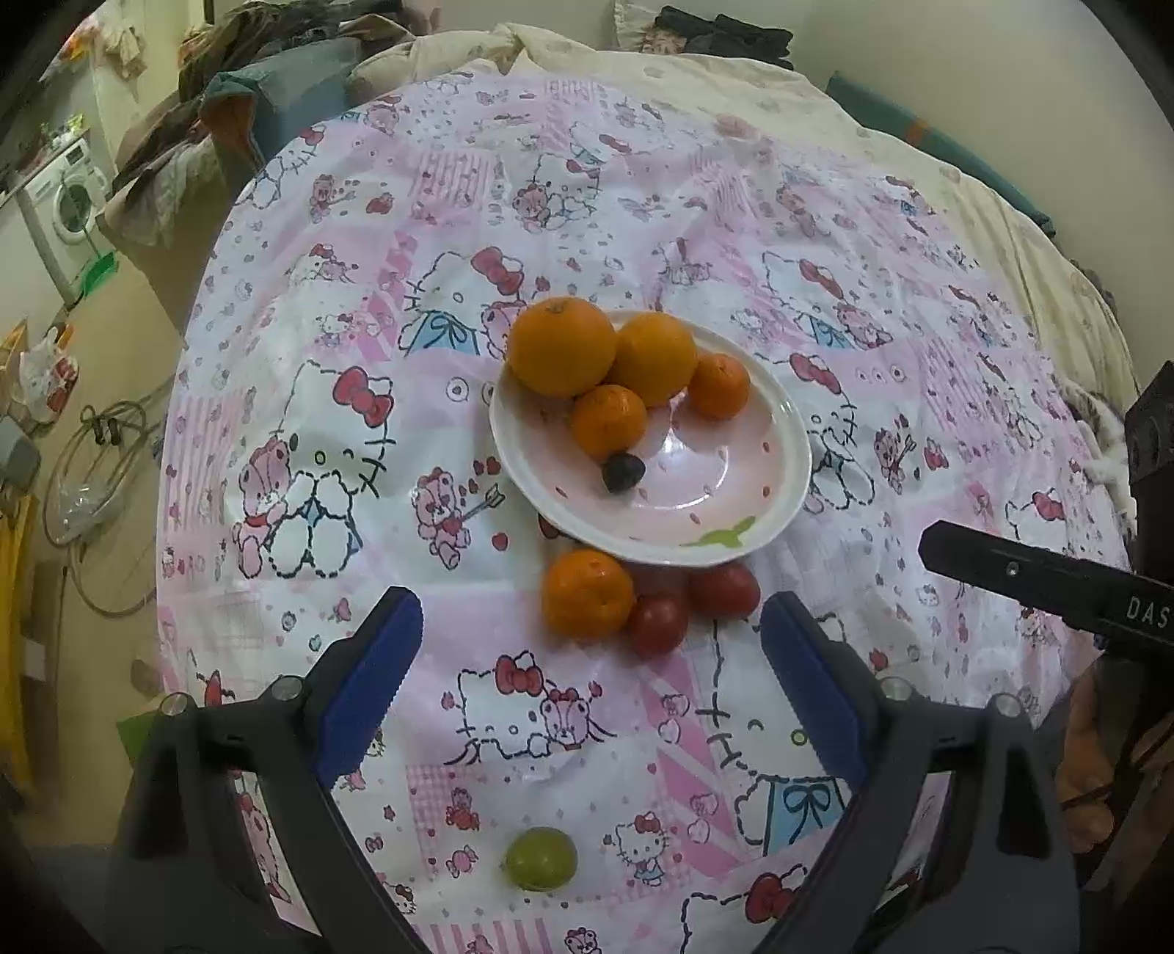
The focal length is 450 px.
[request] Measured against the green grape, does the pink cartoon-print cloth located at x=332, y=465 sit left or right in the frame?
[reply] left
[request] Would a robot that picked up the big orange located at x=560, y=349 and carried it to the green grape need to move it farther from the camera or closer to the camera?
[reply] closer
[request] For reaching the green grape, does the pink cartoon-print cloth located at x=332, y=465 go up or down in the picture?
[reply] down
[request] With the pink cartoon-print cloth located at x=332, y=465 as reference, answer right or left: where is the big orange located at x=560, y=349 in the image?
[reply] right
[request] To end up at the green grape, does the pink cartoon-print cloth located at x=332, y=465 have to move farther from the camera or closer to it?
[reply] closer
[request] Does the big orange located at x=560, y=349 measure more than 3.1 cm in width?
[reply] yep
